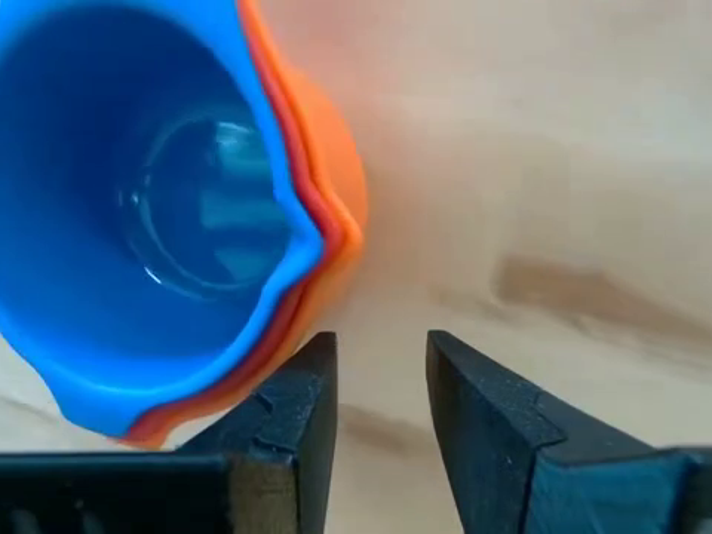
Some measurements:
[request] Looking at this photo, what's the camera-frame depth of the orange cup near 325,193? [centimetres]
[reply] 9.1
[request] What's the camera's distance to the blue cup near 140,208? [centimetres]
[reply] 14.9
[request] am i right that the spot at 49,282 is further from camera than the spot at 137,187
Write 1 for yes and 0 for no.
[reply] 0
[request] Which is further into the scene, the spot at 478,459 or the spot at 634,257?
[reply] spot at 634,257
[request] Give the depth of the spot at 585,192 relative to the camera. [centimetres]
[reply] 12.3
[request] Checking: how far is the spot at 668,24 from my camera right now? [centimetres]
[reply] 11.2
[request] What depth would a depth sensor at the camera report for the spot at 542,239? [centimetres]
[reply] 12.8
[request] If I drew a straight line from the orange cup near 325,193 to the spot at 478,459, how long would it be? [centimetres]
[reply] 5.3
